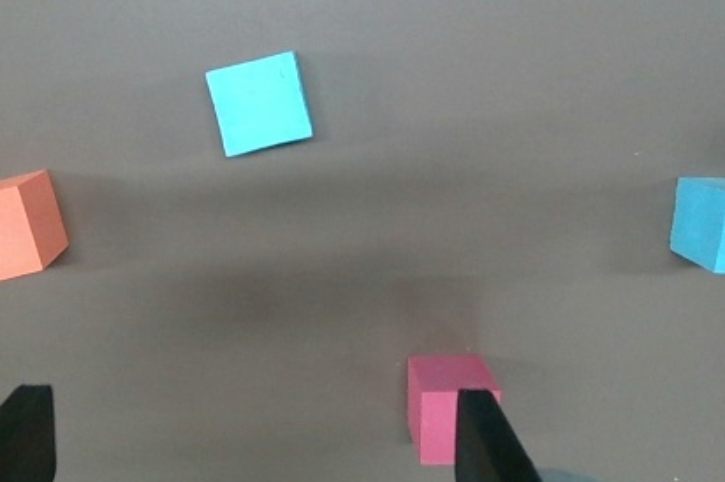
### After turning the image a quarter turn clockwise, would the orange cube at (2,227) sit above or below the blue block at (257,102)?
Above

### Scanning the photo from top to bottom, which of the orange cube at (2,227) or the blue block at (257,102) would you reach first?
The blue block

